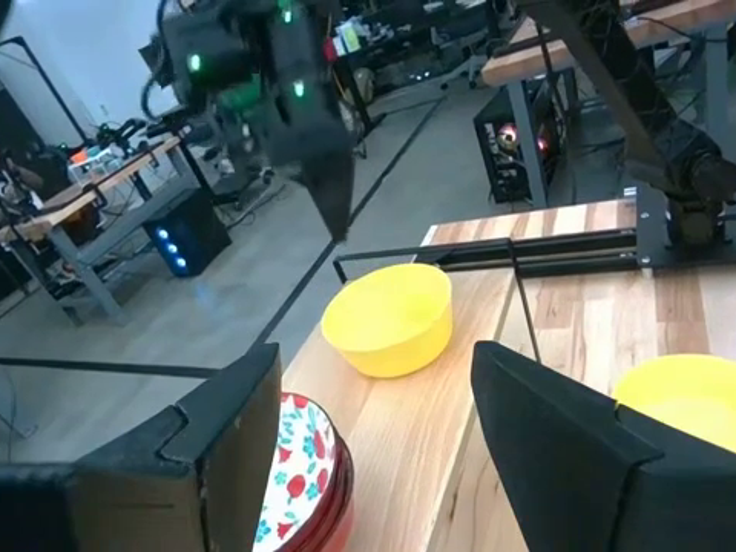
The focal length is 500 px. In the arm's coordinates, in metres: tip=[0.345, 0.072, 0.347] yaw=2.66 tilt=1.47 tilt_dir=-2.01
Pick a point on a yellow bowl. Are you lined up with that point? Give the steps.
Yellow bowl: at (388, 313)
Going straight down, the gripper lands: below the image
Error right in the image ≈ -0.031 m
Error up in the image ≈ 0.295 m
Image right, in the arm's axes = (cos(yaw), sin(yaw)) = (cos(2.66), sin(2.66)) = (-0.886, 0.463)
Image up, in the arm's axes = (-sin(yaw), cos(yaw)) = (-0.463, -0.886)
Move = error right × image right + error up × image up = -0.031 × (-0.886, 0.463) + 0.295 × (-0.463, -0.886) = (-0.109, -0.276) m
Goal = tip + move = (0.345, 0.072) + (-0.109, -0.276) = (0.236, -0.204) m
Distance to move = √((-0.109)² + (-0.276)²) = 0.297 m
Lined up (within 0.02 m)? 0.297 ≥ 0.02, so no
